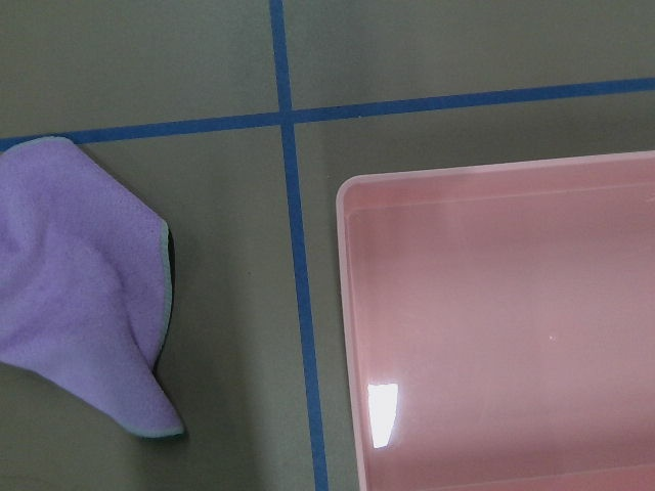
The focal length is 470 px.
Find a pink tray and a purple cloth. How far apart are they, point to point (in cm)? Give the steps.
Pink tray: pixel (498, 281), depth ≈ 36.7 cm
Purple cloth: pixel (85, 273), depth ≈ 34.8 cm
Gap across the image ≈ 31.1 cm
Depth gap = 36.7 - 34.8 = 1.9 cm
Straight-line distance = √(gap across the image² + depth gap²) = √(31.1² + 1.9²) = 31.2 cm
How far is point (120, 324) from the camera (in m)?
0.339
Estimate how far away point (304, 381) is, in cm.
36.6
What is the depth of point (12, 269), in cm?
32.8
